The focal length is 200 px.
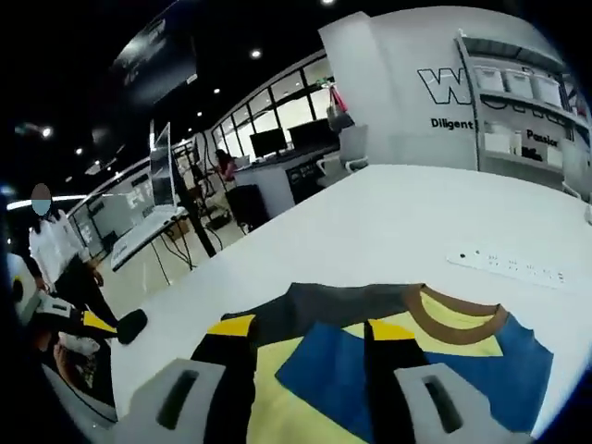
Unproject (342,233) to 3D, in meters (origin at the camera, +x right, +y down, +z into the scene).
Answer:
(0.074, 0.004, 0.402)

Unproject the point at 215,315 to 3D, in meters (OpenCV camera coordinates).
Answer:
(-0.148, 0.136, 0.269)

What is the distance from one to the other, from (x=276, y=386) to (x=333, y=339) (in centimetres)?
8.2

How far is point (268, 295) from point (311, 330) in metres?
0.108

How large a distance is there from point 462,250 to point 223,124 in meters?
6.561

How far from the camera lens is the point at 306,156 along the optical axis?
82.11 inches

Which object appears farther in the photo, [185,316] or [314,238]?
[314,238]

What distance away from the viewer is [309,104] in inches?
120.64

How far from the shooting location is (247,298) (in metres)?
0.295

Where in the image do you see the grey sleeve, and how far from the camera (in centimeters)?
(342, 300), 23.8 centimeters

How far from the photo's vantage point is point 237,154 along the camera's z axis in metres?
5.277

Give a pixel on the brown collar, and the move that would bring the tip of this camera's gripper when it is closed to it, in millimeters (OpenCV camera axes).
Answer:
[452,319], offset (156, 46, 33)

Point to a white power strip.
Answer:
[504,265]

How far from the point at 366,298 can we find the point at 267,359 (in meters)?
0.143

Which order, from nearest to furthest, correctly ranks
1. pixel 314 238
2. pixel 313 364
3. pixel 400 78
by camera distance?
pixel 313 364 → pixel 314 238 → pixel 400 78

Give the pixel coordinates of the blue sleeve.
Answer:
[528,362]

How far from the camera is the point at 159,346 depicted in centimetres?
21.4

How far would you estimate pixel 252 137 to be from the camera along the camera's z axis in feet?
7.922

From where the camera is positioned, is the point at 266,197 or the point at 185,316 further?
the point at 266,197

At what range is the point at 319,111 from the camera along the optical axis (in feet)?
9.929

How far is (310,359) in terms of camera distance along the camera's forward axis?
0.174 meters
